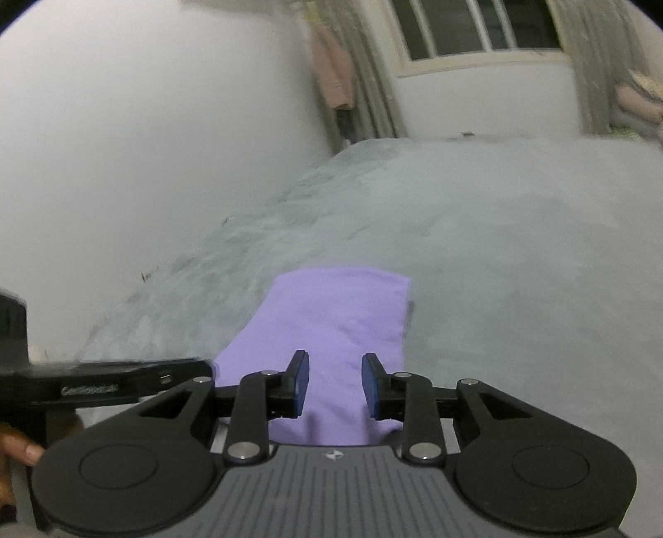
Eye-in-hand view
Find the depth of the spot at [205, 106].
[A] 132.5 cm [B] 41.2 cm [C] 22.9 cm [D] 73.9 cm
A

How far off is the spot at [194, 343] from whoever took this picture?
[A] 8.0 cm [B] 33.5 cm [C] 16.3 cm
B

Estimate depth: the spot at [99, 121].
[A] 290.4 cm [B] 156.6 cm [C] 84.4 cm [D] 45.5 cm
C

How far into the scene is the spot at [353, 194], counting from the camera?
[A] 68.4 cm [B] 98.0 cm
A

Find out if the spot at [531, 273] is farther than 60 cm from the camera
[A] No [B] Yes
A

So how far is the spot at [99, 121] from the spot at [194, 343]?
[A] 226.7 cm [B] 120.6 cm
B

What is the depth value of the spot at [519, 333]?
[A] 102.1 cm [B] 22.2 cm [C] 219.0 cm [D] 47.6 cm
B

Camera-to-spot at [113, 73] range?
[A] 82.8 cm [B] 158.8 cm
A

